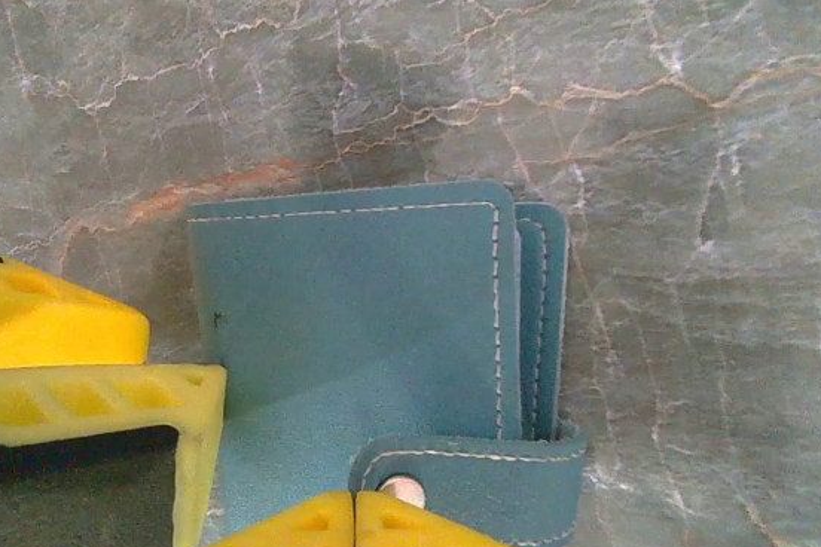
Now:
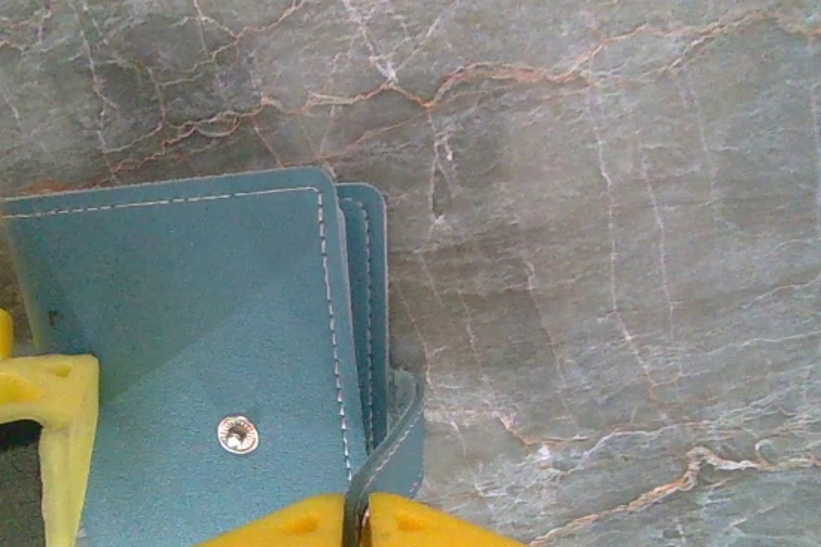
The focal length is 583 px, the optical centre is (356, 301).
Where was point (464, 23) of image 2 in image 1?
[790, 5]
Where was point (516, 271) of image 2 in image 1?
[804, 323]
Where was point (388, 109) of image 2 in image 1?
[664, 107]
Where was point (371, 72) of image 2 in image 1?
[649, 62]
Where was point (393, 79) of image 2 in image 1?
[677, 72]
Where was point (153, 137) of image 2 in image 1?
[387, 121]
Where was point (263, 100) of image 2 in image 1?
[514, 89]
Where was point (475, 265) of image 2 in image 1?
[745, 307]
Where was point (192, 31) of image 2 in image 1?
[448, 12]
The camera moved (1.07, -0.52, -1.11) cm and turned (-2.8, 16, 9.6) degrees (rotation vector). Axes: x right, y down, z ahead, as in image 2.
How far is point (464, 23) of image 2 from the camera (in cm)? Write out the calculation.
Same point in image 1: (790, 5)
Lens distortion: small
With the camera's turn undone = (790, 5) rotated by (2.8, -16, -9.6) degrees = (536, -37)
Disparity in x = 536 − 464 = 72 px
Pixels from centre = 536 − 356 = 180 px
Depth = (focal length × move right − pixels from centre × move ahead) / disparity = (583 × 1.07 − 180 × (-1.11)) / 72 = (623.81 − (-199.8)) / 72 = 823.61 / 72 = 11.4 cm
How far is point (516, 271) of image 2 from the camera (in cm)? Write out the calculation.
Same point in image 1: (804, 323)
Lens distortion: small
With the camera's turn undone = (804, 323) rotated by (2.8, -16, -9.6) degrees = (583, 242)
Disparity in x = 583 − 516 = 67 px
Pixels from centre = 583 − 356 = 227 px
Depth = (focal length × move right − pixels from centre × move ahead) / disparity = (583 × 1.07 − 227 × (-1.11)) / 67 = (623.81 − (-251.97)) / 67 = 875.78 / 67 = 13.1 cm
